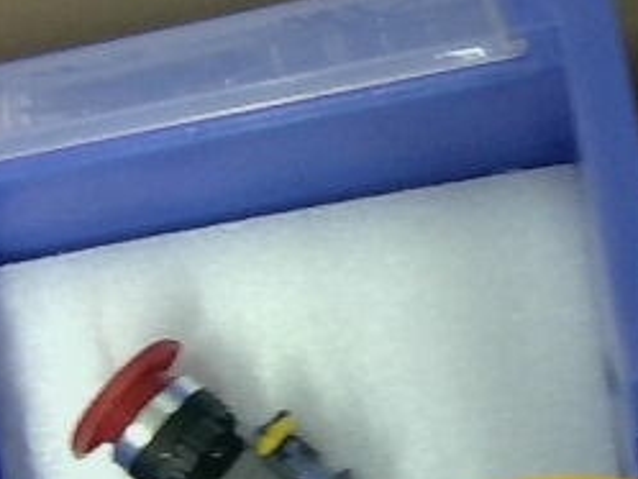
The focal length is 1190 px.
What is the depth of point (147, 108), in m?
0.281
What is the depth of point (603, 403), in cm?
31.4
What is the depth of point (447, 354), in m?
0.317
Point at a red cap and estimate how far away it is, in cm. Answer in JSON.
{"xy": [129, 390], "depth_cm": 29.3}
